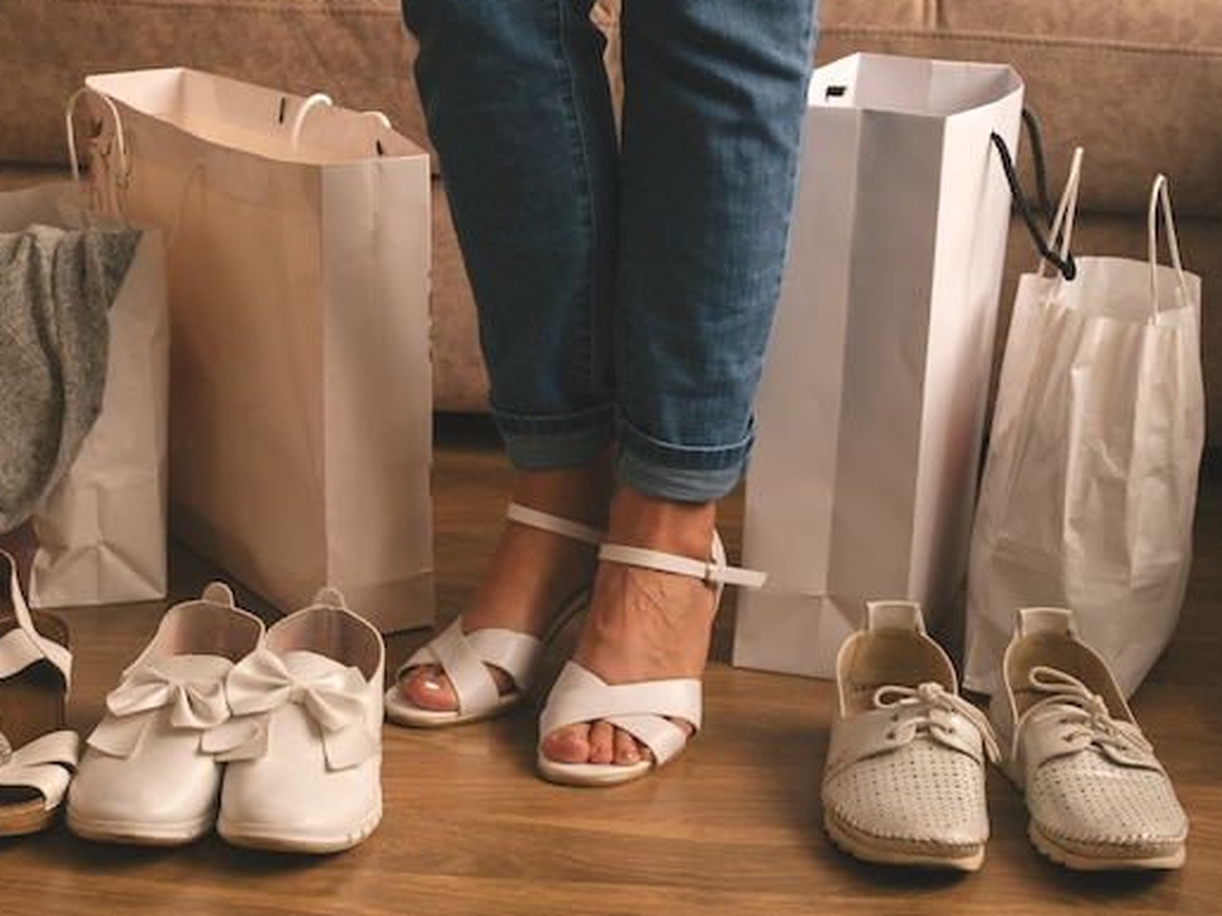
Please give distance of the white paper shopping bag @ x=876, y=354 from the pair of white sneakers @ x=1026, y=734. Measure in feet.
0.9 feet.

Give me the range from the camera to the spot at x=226, y=537. Measure in feet.
6.9 feet.

The white paper shopping bag @ x=876, y=354 — depth, in feet?
6.2 feet.

Would you say the spot at x=238, y=722 is behind the folded knit garment @ x=24, y=352, depth-wise, from the camera's view?
No.

How far from the camera would you say the pair of white sneakers @ x=1026, y=734 is, in feet?
5.9 feet.

Tell me whether the spot at x=347, y=1 is closer to the camera than the spot at x=338, y=748.
No.

